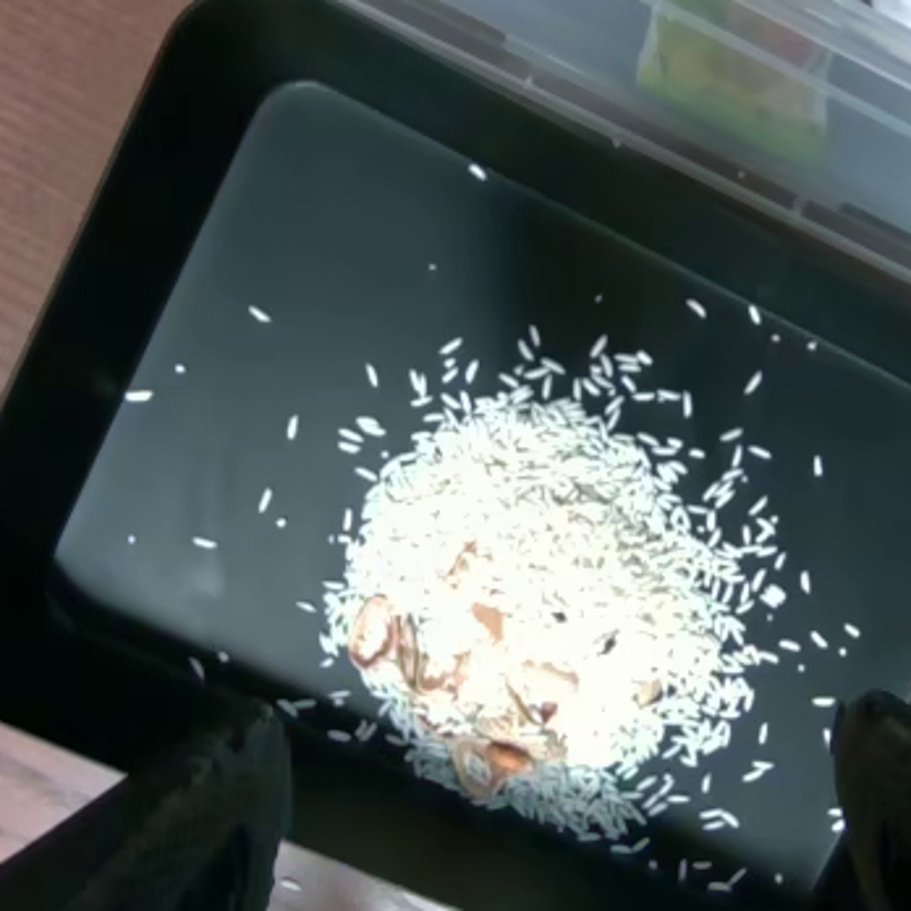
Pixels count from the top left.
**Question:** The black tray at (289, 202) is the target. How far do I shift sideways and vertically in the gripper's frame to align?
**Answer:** 2.8 inches to the left, 1.1 inches up

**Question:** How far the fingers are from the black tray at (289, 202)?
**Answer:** 7.2 inches

